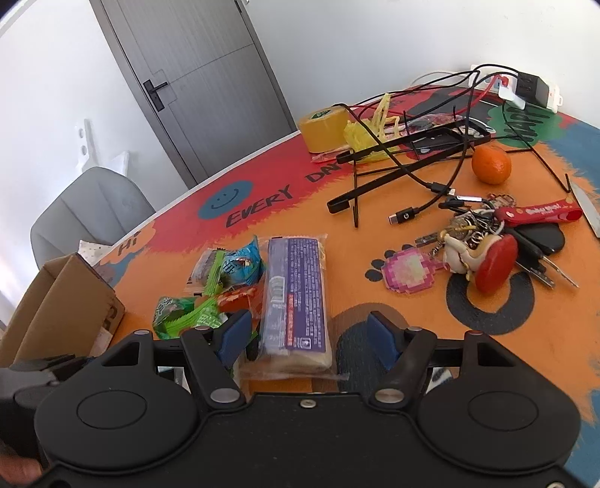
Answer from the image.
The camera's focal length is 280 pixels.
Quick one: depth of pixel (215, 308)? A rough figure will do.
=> It's about 0.17 meters away.
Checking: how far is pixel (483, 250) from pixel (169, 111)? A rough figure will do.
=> Around 1.90 meters.
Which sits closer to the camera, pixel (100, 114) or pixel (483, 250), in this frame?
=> Should be pixel (483, 250).
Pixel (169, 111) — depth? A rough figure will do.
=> 1.50 meters.
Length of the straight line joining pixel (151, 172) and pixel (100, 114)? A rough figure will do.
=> 0.57 meters or so.
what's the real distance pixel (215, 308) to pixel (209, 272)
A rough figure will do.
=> That's roughly 0.08 meters.
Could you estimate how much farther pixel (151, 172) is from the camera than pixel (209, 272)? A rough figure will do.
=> About 1.40 meters.
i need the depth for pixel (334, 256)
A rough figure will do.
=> The depth is 0.24 meters.
